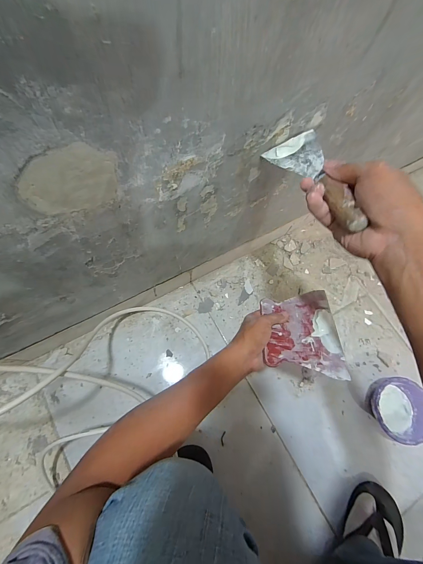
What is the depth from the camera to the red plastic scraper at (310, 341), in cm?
44.6
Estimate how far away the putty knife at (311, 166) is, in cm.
29.7
